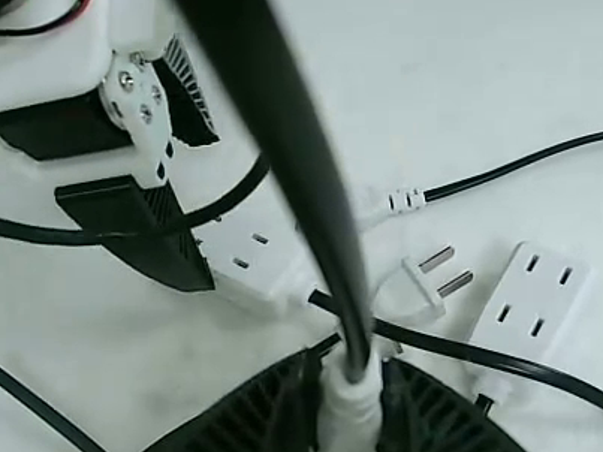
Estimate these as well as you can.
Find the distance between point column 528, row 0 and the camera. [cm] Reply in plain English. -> Seen from the camera, point column 528, row 0 lies at a depth of 33.6 cm.
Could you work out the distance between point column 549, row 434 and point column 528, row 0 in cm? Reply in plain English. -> A string stretched from point column 549, row 434 to point column 528, row 0 would measure 21.9 cm.
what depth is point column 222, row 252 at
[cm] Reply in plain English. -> Point column 222, row 252 appears at a camera distance of 24.8 cm.
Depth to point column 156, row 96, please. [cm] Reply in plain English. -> The range from the camera to point column 156, row 96 is 20.2 cm.
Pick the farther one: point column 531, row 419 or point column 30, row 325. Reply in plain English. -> Of point column 531, row 419 and point column 30, row 325, the more remote from the camera is point column 30, row 325.
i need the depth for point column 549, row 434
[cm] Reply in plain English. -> Point column 549, row 434 is at a depth of 21.5 cm.
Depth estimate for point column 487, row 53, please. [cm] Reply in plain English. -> The camera sees point column 487, row 53 at a depth of 31.9 cm.
